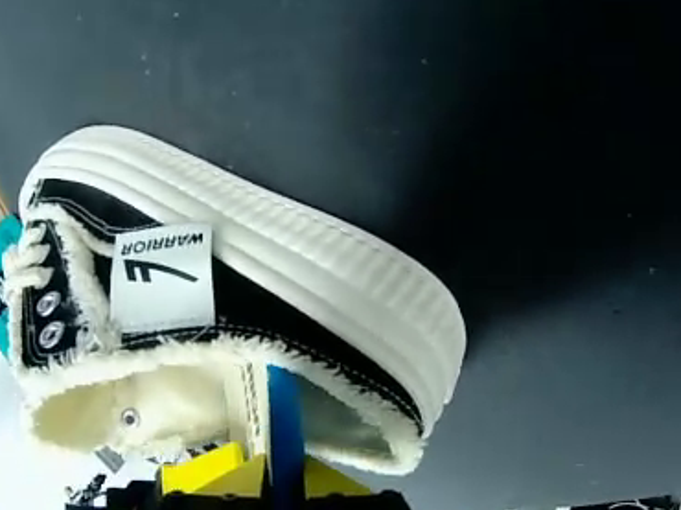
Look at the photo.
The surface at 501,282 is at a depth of 11.1 centimetres.
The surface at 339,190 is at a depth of 12.2 centimetres.
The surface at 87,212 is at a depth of 13.8 centimetres.
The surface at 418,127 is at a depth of 9.4 centimetres.
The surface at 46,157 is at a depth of 14.6 centimetres.
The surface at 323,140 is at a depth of 11.2 centimetres.
